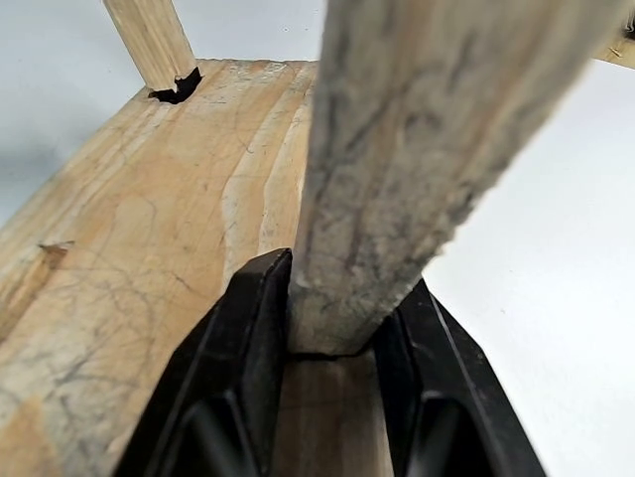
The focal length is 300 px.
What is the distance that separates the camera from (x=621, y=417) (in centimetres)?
8.0

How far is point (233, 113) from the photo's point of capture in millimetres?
151

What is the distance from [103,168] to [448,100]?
139 millimetres

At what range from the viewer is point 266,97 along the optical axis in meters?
0.16

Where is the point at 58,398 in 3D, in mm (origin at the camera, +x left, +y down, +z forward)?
(66, 37, 75)

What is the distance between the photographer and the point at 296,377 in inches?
3.24

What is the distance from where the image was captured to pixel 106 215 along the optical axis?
11.0 centimetres

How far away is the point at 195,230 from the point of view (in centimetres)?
10.7

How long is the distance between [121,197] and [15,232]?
0.04m

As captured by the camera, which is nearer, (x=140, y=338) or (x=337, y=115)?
(x=337, y=115)

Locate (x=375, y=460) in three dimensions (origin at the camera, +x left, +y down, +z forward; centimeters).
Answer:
(-1.2, 4.9, 7.1)

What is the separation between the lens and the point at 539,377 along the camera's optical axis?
0.09m

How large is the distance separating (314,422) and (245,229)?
0.07 metres

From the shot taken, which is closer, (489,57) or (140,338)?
(489,57)

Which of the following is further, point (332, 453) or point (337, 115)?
point (332, 453)

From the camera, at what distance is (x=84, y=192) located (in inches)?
4.62

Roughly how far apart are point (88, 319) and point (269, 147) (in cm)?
9.3
